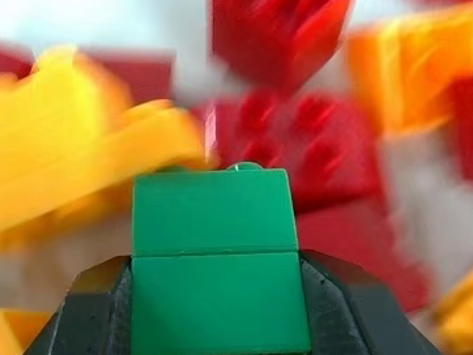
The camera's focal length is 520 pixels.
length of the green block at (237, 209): 3.0 cm
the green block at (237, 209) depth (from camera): 9.6 cm
